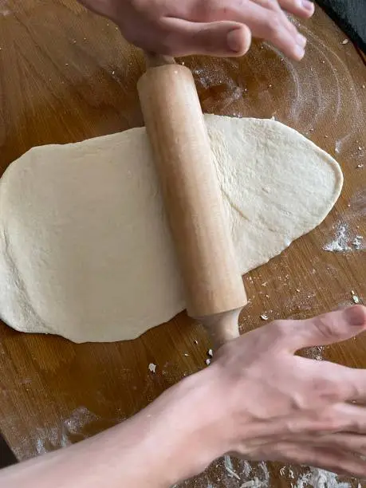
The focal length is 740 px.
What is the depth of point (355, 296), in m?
0.749
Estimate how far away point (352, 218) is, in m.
0.760
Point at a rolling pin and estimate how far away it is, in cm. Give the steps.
Position in the image: (192, 197)
Edge pixels: (159, 56), (226, 340)
Span in the image = √((226 - 159)² + (340 - 56)²) = 292 px
Real span ≈ 27.0 cm
Distance from the camera = focal length × real span / span in the image = 740 × 27.0 / 292 = 68.4 cm
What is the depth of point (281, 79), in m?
0.791
